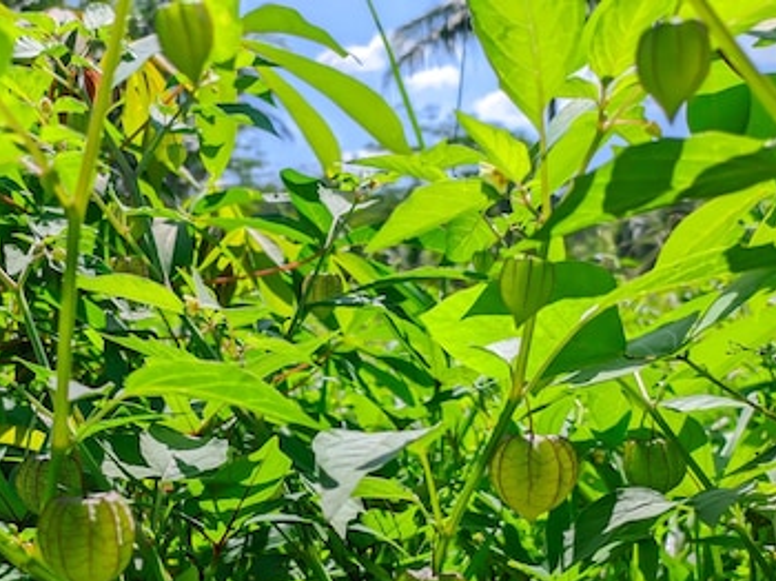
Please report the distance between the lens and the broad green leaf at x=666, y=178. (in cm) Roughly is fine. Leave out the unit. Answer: 34
